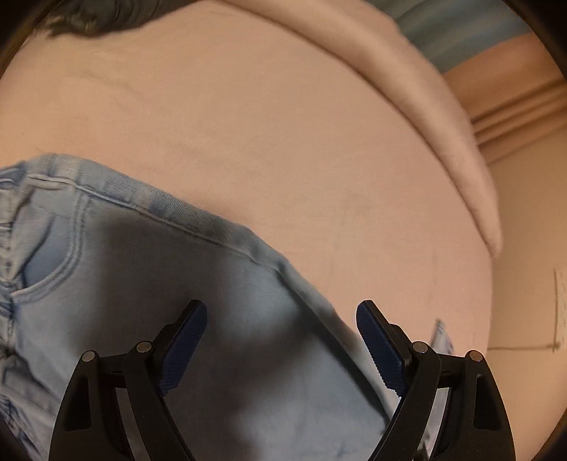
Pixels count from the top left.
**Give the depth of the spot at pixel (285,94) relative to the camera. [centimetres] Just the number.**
20.3

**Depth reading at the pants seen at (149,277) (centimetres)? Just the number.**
10.5

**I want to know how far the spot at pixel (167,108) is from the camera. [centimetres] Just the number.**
13.8

